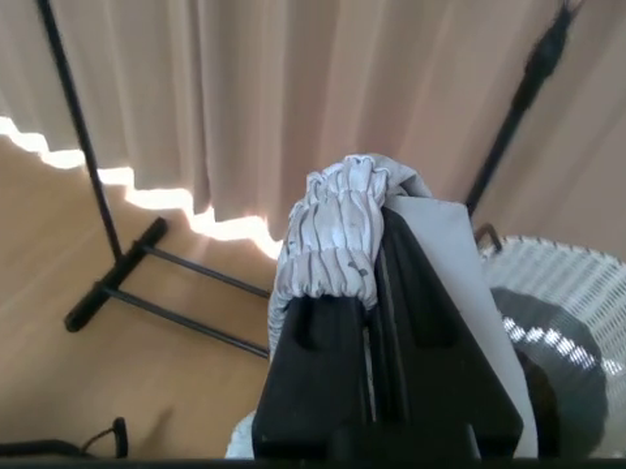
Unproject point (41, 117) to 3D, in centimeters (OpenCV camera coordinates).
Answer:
(-81.3, -35.0, 129.4)

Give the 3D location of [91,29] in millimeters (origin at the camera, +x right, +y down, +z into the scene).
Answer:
(-513, -479, 1001)

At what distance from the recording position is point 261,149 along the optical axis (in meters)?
1.09

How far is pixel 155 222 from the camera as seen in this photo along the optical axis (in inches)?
50.05

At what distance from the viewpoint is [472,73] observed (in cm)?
79.7

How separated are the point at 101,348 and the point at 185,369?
223mm

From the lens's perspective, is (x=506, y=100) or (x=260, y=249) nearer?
(x=506, y=100)

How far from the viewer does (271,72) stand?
937mm

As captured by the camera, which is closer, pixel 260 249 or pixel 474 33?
pixel 474 33

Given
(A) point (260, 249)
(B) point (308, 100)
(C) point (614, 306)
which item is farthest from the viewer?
(A) point (260, 249)

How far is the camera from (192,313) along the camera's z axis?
3.616ft

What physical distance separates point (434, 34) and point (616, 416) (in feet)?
2.31

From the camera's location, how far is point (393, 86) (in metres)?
0.87

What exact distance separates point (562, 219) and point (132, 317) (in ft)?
3.50

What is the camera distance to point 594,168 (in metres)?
0.84

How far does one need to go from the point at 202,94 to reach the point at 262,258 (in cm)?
46.9

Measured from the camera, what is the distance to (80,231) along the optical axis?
1.27 metres

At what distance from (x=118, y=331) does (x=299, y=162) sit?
2.041ft

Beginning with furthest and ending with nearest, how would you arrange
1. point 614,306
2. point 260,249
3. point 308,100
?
1. point 260,249
2. point 308,100
3. point 614,306

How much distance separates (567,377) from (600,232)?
0.34m

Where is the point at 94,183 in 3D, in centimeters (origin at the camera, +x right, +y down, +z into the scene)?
(-53.2, -12.6, 105.5)

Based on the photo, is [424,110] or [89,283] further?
[89,283]

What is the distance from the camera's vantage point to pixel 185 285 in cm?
115.3
